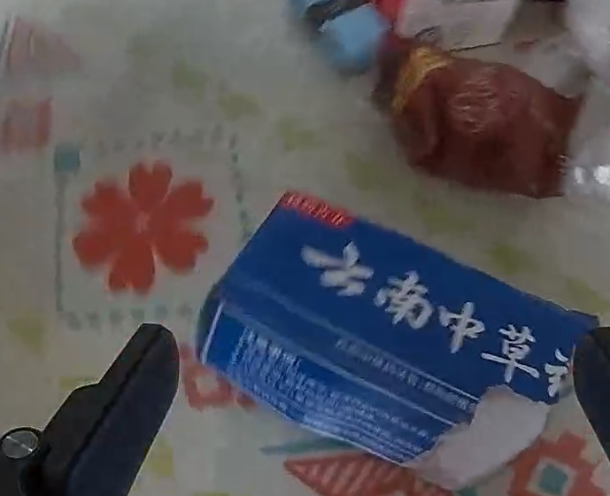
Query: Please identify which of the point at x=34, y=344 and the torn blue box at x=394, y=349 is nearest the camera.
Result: The torn blue box at x=394, y=349, it seems.
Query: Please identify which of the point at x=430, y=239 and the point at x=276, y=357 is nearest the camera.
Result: The point at x=276, y=357, it seems.
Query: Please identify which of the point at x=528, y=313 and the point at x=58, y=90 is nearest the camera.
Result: The point at x=528, y=313, it seems.
